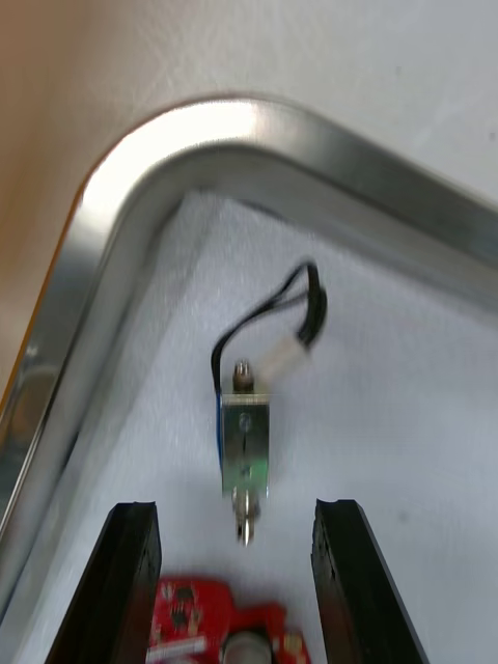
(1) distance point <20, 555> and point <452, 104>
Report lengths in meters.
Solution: 0.184 metres
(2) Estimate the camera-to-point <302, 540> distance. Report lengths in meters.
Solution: 0.136 metres
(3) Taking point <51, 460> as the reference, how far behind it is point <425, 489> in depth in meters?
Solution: 0.020 metres
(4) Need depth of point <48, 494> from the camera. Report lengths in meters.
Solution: 0.121 metres
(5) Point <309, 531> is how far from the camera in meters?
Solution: 0.135 metres
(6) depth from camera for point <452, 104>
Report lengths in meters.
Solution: 0.112 metres
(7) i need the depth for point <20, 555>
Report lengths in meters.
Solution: 0.124 metres
